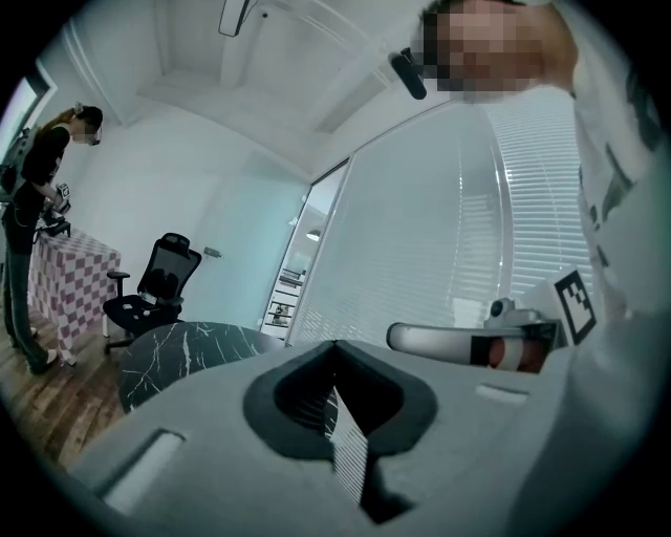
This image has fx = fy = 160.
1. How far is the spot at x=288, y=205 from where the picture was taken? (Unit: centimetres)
201.5 cm
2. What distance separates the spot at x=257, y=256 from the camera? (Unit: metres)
1.842 m
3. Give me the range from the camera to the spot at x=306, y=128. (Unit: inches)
80.5 in
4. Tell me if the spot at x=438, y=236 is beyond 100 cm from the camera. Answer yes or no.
no
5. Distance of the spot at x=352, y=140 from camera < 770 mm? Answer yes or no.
no
